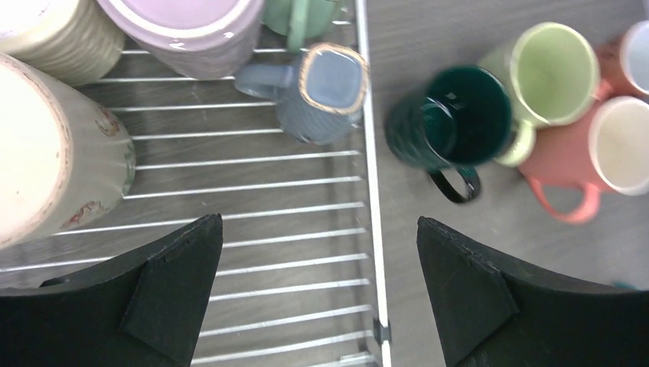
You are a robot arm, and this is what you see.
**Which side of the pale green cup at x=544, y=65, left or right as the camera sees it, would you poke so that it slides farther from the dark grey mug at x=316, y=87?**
left

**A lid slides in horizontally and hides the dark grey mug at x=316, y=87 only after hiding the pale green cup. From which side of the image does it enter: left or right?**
right

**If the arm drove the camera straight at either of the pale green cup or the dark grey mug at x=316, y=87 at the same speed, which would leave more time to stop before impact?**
the pale green cup

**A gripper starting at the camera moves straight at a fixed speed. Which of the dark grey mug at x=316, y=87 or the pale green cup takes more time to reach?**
the pale green cup

